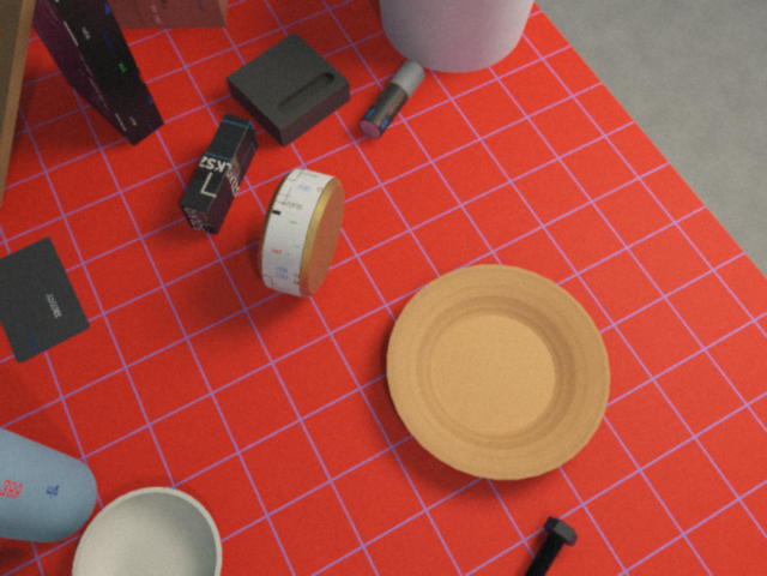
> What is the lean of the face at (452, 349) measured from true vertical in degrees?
90°
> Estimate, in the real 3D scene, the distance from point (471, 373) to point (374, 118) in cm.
21 cm
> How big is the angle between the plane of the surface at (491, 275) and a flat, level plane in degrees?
27°
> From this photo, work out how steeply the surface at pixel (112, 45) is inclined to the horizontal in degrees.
90°
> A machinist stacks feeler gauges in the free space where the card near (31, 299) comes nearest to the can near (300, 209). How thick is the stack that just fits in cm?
13 cm
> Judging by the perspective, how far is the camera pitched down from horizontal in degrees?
67°
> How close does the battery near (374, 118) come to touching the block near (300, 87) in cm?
2 cm
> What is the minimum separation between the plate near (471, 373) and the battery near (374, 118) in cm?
13 cm
